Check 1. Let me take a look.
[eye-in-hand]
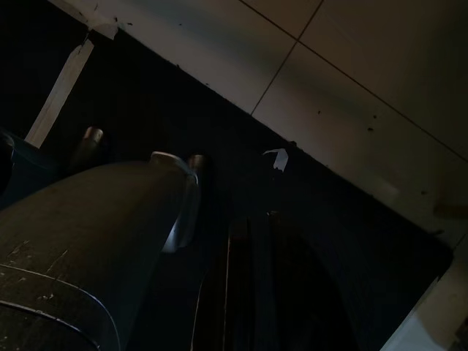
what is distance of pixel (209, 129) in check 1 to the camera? around 24.8 inches
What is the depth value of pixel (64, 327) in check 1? around 3.9 inches
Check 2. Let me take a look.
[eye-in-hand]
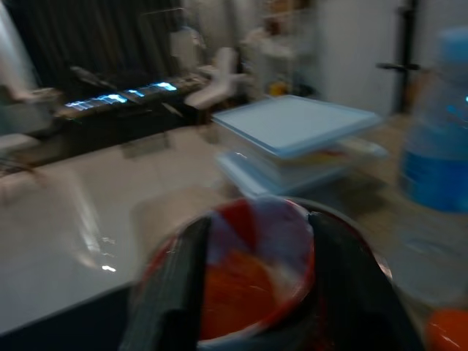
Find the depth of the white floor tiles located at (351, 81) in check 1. around 23.8 inches
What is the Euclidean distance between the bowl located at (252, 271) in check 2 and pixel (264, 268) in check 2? around 0.5 inches
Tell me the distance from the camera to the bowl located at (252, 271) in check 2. around 10.0 inches
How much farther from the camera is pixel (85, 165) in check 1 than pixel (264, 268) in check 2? 14.1 inches
